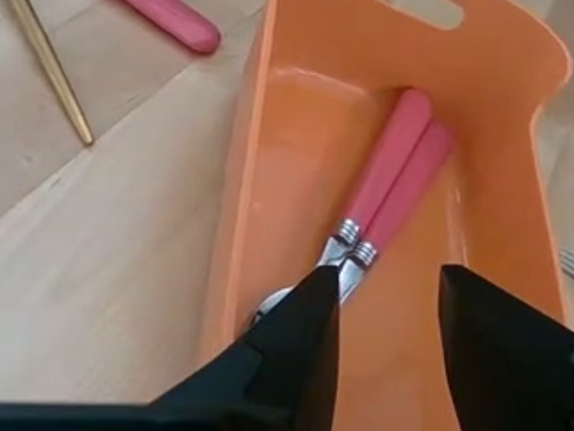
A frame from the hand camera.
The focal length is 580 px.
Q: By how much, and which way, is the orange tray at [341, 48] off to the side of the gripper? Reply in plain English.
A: From here, 0.7 cm left.
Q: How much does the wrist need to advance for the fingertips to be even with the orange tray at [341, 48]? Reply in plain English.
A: That'd be 18.5 cm.
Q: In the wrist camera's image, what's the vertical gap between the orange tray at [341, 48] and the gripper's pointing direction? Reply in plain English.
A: Looks like 2.3 cm up.
